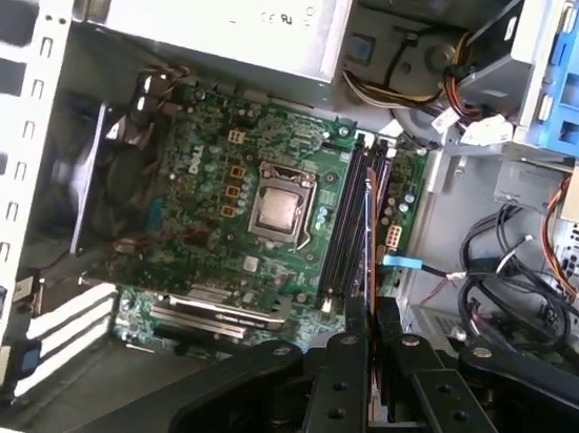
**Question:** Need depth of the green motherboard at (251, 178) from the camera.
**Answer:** 14.5 in

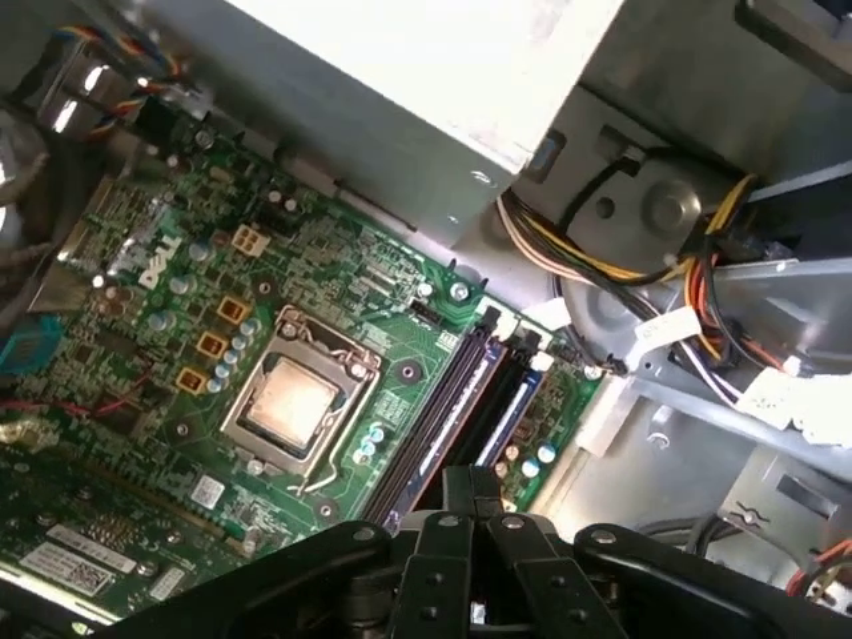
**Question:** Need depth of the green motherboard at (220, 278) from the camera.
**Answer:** 9.2 in

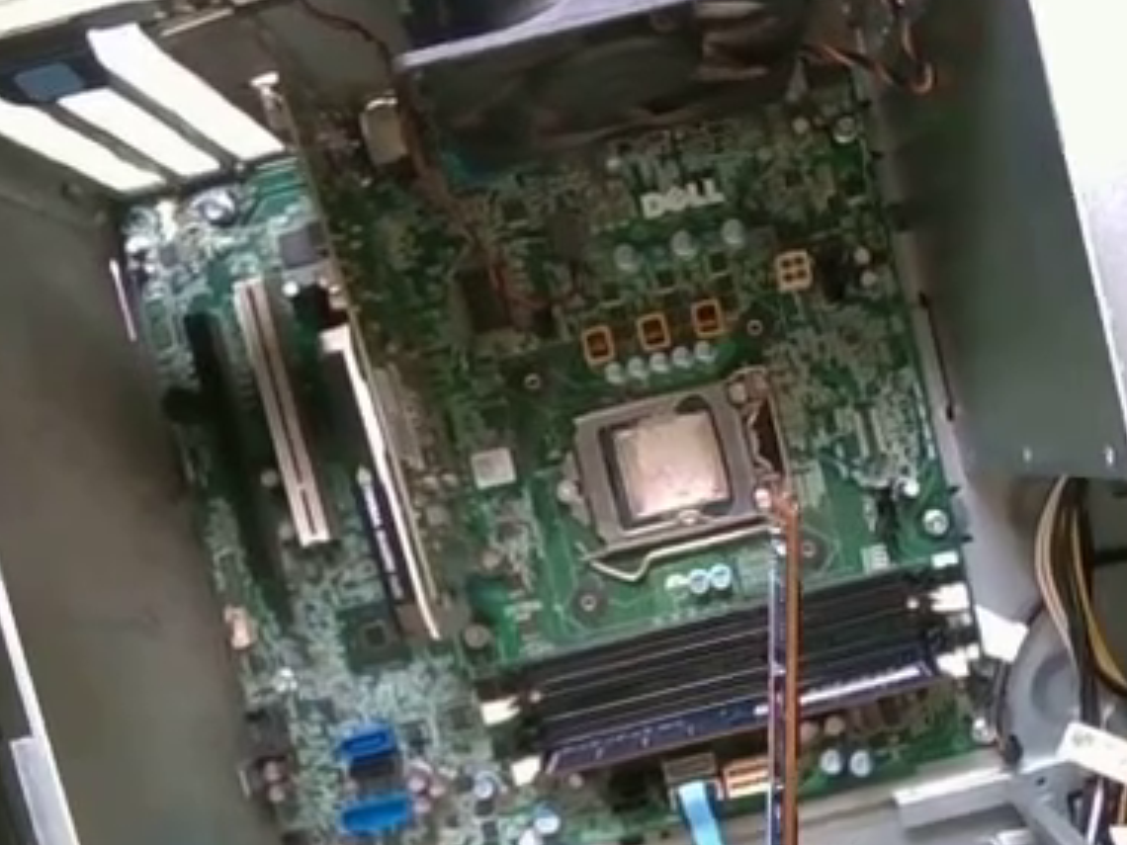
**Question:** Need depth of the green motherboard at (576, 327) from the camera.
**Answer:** 15.1 in

